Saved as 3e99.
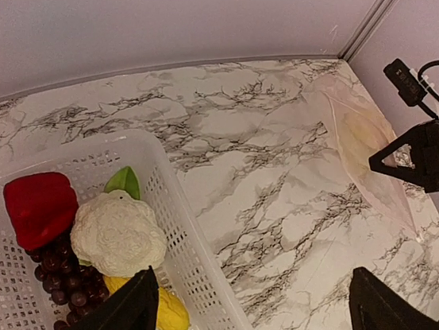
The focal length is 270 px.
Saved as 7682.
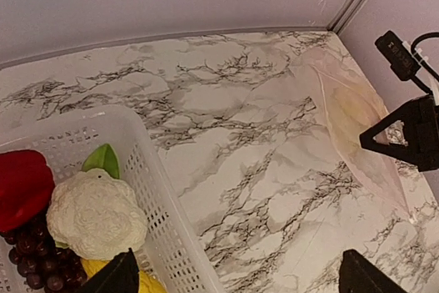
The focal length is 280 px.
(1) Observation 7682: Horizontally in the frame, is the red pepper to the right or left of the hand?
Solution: left
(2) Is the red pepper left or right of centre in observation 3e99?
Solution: left
